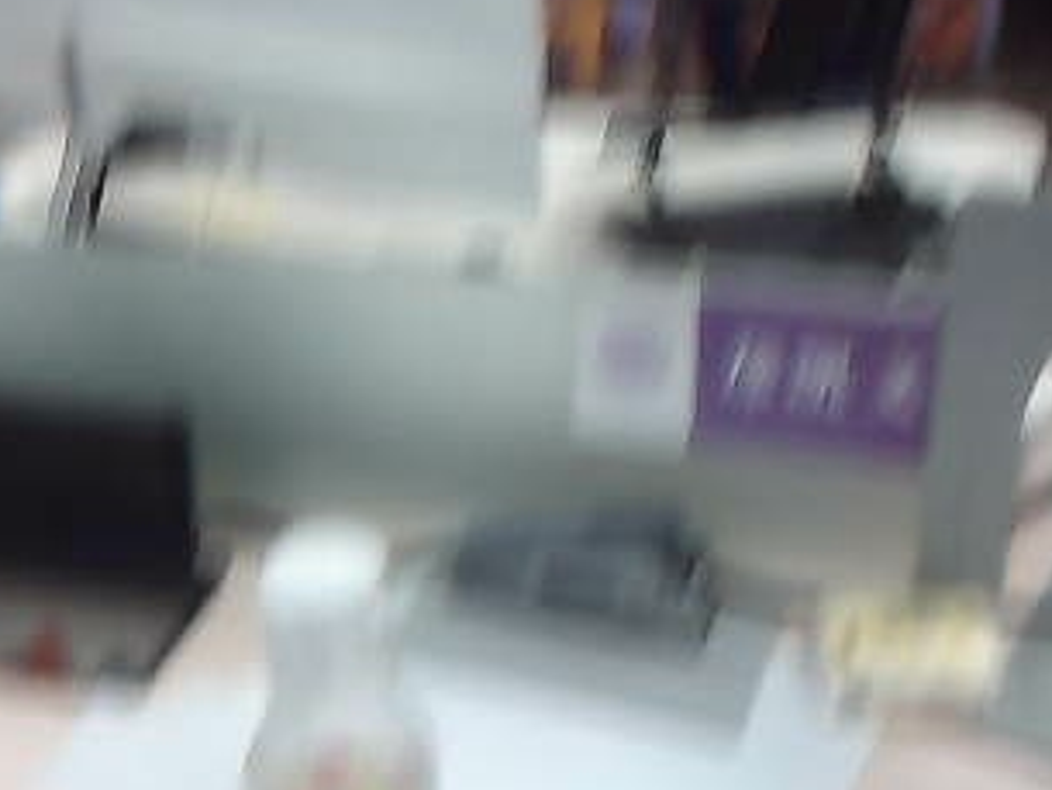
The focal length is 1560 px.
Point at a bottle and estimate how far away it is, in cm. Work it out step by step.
Location: (343, 767)
Opposite edges: (250, 787), (432, 771)
Apparent size = sqrt((432 - 250)^2 + (787 - 771)^2) = 183 px
True size ≈ 5.8 cm
Depth = focal length * true size / apparent size = 1560 * 5.8 / 183 = 49.4 cm
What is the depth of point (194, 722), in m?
0.729
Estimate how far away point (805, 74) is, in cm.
171.6
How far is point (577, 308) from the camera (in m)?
0.754
